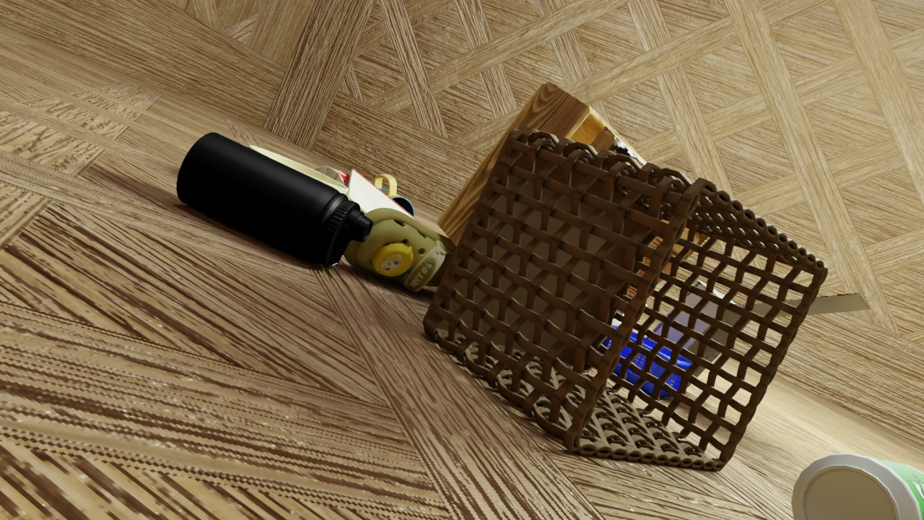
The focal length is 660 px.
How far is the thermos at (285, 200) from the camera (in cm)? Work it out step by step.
Opposite edges: (185, 156), (363, 240)
Actual size parallel to the image plane ≈ 21.4 cm
Apparent size = √((363 - 185)² + (240 - 156)²) = 197 px
Distance = focal length · actual size / apparent size = 660 · 21.4 / 197 = 71.7 cm
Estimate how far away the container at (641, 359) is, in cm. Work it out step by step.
Opposite edges: (603, 340), (680, 384)
Actual size parallel to the image plane ≈ 12.3 cm
Apparent size = √((680 - 603)² + (384 - 340)²) = 89 px
Distance = focal length · actual size / apparent size = 660 · 12.3 / 89 = 91.2 cm
